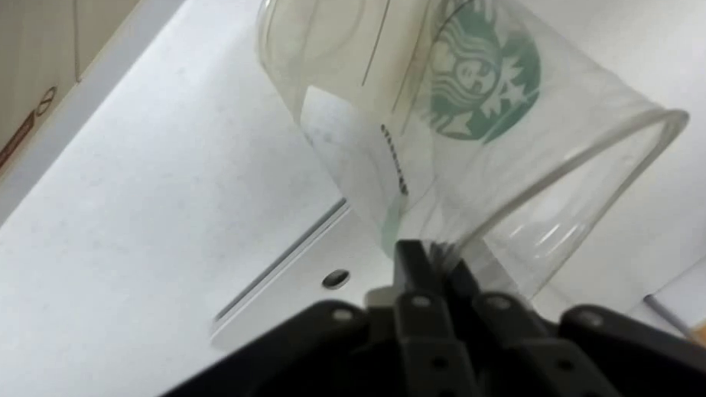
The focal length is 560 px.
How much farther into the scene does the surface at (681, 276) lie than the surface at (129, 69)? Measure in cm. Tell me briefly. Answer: 39.1 centimetres behind.
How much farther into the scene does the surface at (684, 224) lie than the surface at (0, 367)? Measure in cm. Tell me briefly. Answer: 21.6 centimetres behind.
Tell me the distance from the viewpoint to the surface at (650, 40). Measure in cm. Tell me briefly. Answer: 38.1 centimetres, roughly.
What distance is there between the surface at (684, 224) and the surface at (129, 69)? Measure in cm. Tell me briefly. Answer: Best guess: 53.8 centimetres.
